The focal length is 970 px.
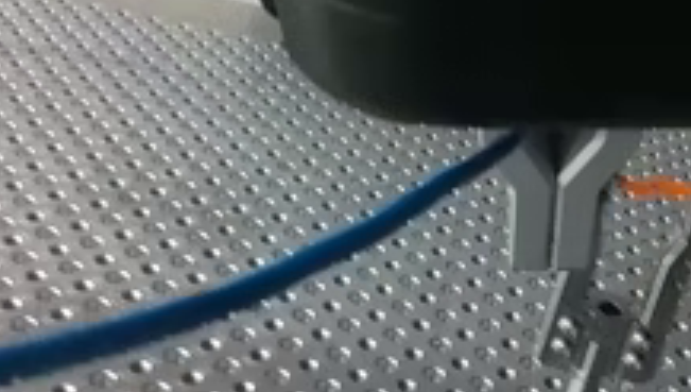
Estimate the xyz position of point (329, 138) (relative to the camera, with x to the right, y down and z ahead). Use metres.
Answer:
(-0.009, -0.033, 0.558)

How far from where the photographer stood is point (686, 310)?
452mm

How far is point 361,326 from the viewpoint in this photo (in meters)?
0.42

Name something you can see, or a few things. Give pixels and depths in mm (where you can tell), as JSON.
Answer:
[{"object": "clip", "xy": [597, 323], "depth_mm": 241}, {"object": "blue cable", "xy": [256, 291]}]

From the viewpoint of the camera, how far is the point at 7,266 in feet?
1.40

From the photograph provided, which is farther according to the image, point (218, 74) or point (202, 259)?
point (218, 74)

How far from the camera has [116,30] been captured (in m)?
0.65

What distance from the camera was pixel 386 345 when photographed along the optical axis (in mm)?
407

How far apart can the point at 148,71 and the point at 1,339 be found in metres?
0.25

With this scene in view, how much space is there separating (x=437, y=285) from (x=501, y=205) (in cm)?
8.9

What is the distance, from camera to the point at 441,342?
41.5 centimetres

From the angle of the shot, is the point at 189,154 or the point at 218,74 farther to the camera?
the point at 218,74

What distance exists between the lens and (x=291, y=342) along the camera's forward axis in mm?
405

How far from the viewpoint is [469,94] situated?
9.2 cm

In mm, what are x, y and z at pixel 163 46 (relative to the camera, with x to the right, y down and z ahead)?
(-114, -95, 638)

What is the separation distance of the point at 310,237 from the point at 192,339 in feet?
0.30

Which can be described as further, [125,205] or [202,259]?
[125,205]

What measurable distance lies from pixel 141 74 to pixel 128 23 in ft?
0.26
